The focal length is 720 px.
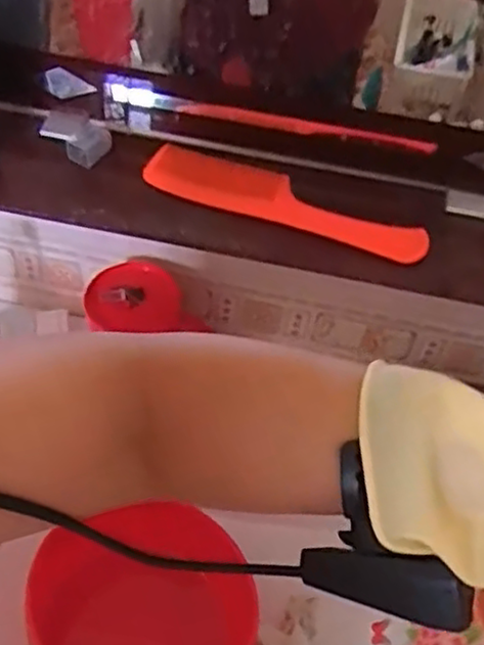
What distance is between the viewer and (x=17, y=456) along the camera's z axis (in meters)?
0.252

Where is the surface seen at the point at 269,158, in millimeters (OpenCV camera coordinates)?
(20, -124, 575)

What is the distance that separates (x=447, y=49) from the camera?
7.111 feet

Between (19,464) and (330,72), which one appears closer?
(19,464)

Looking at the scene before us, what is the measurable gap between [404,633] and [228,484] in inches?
15.04

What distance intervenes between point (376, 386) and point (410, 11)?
7.054ft

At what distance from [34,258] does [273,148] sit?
0.277 m

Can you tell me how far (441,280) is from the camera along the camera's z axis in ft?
1.713

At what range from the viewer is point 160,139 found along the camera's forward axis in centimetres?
58.7

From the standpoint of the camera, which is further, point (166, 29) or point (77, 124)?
point (166, 29)

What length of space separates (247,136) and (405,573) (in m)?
0.380

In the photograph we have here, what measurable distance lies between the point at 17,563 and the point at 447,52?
1.981m

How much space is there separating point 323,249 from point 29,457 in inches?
12.54

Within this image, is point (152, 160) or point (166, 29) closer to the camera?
point (152, 160)

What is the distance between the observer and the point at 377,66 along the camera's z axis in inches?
98.93

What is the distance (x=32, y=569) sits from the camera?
0.612 m

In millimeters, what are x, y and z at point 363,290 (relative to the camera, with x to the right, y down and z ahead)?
(118, -29, 720)

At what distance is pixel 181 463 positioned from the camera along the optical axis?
0.297 meters

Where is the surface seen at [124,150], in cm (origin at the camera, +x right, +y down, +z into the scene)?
(-9.5, -13.5, 58.9)

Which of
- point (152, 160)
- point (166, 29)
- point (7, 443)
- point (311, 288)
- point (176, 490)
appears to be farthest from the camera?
point (166, 29)

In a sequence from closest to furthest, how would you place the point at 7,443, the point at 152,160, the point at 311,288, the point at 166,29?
the point at 7,443 < the point at 152,160 < the point at 311,288 < the point at 166,29

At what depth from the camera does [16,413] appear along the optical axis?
257 millimetres

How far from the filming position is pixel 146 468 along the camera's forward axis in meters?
0.299
